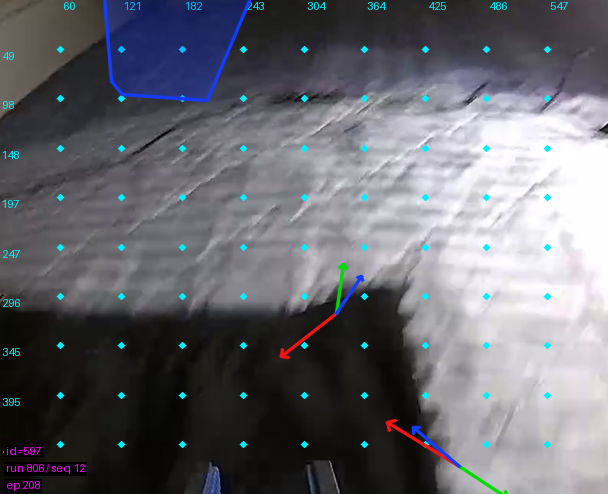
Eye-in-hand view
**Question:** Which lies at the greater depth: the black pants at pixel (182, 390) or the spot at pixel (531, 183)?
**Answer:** The spot at pixel (531, 183).

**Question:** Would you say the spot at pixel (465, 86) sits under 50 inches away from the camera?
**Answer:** yes

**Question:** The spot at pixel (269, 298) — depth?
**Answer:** I'd estimate 12.2 inches.

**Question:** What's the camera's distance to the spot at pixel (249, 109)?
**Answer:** Its depth is about 22.2 inches.

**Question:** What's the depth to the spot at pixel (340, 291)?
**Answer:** Depth: 12.1 inches.

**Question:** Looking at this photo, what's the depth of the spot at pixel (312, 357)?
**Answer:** Depth: 10.2 inches.

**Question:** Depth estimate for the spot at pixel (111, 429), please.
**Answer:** About 9.3 inches from the camera.

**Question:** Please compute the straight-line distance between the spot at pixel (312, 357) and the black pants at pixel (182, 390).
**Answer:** 3.0 inches or so.

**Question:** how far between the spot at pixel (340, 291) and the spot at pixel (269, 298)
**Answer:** Just about 1.8 inches.

